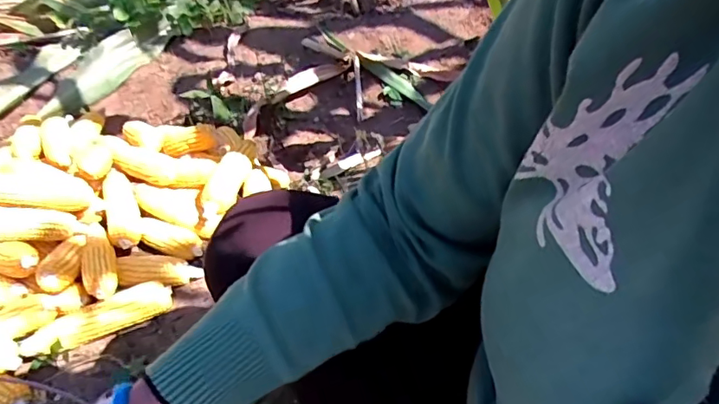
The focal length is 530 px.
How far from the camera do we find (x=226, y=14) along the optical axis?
1496 millimetres

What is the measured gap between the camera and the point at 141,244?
3.011 ft

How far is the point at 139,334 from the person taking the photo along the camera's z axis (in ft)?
2.737

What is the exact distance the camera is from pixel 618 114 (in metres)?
0.215

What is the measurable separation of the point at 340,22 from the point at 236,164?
655 millimetres

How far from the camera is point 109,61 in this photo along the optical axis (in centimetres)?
132.6

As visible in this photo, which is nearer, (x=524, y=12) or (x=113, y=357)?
(x=524, y=12)

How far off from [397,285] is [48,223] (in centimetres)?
74.2

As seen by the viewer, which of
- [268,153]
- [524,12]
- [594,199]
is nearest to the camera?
[594,199]

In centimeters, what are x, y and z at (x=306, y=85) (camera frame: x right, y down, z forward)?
(-12.9, -28.2, 129.2)

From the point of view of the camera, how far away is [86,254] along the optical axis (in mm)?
845

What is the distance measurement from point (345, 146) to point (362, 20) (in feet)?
1.406

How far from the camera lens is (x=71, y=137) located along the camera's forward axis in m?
1.095

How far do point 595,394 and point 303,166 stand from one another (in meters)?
0.982

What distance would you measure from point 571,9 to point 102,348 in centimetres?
82.3

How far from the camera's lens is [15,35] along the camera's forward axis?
1.427m

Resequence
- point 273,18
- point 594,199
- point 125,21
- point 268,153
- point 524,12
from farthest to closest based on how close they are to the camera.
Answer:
point 273,18 > point 125,21 > point 268,153 > point 524,12 > point 594,199

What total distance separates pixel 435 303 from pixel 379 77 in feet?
3.307

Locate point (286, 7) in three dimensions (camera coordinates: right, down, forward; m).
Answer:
(-0.219, -0.583, 1.601)

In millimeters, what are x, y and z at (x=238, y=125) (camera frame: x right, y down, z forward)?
(-289, -184, 1278)

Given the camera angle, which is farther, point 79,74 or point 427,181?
point 79,74

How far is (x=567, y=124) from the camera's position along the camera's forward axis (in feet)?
0.725

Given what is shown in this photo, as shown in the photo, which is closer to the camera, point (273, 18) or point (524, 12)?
point (524, 12)
